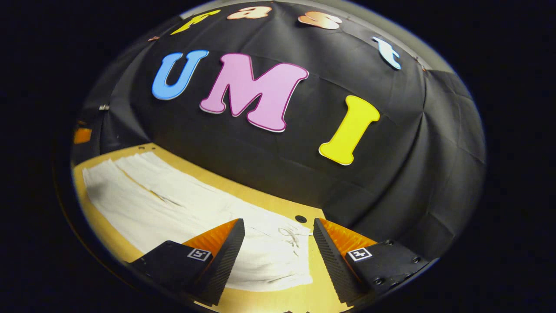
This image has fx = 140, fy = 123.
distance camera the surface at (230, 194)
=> ~52.9cm.
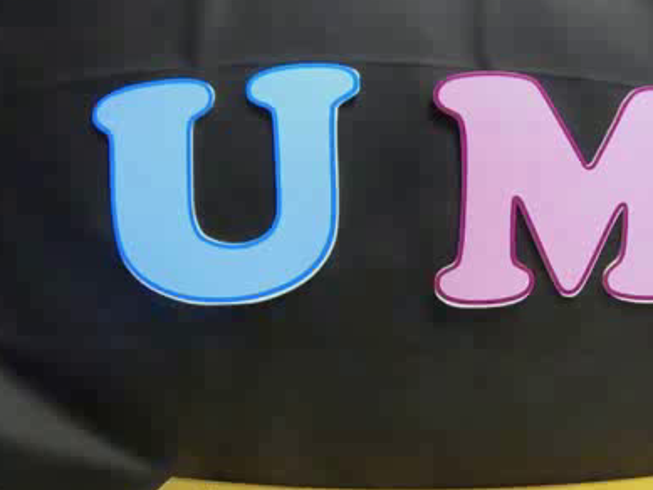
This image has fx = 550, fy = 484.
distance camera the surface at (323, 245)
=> ~63.8cm.
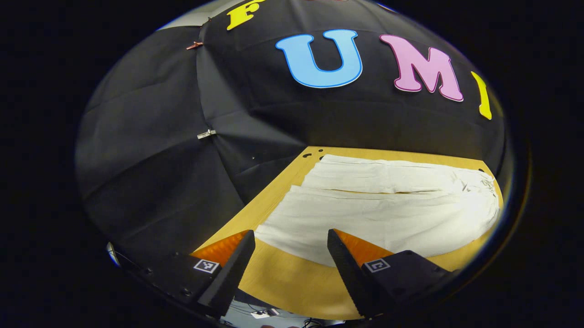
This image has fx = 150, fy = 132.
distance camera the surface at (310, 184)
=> ~49.2cm.
